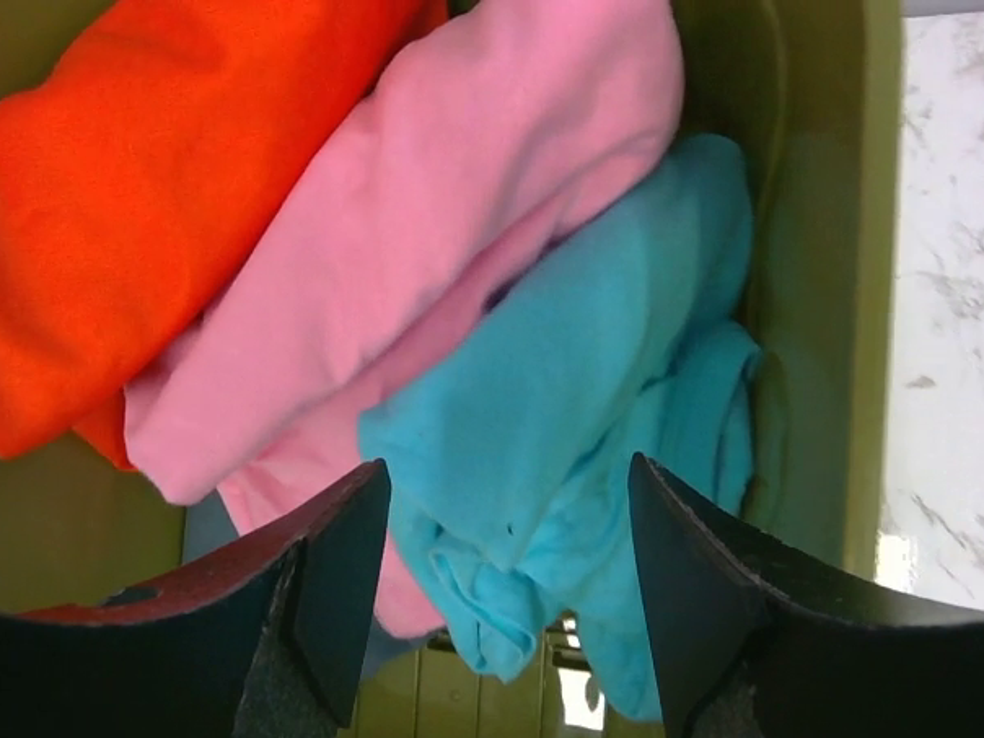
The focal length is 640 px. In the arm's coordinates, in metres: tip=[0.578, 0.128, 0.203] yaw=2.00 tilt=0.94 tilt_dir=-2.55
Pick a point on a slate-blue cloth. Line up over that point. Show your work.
Slate-blue cloth: pixel (613, 354)
Where the gripper would land: (544, 460)
Error right in the picture ~ 0.021 m
Error up in the picture ~ 0.034 m
Picture right, in the arm's axes = (cos(yaw), sin(yaw)) = (cos(2.00), sin(2.00)) = (-0.416, 0.909)
Picture up, in the arm's axes = (-sin(yaw), cos(yaw)) = (-0.909, -0.416)
Move = error right * picture right + error up * picture up = 0.021 * (-0.416, 0.909) + 0.034 * (-0.909, -0.416) = (-0.040, 0.005) m
New position = tip + move = (0.578, 0.128) + (-0.040, 0.005) = (0.538, 0.133) m
Length of the move = sqrt((-0.040)**2 + 0.005**2) = 0.040 m
Lined up before moving (within 0.02 m)? 0.040 >= 0.02, so no
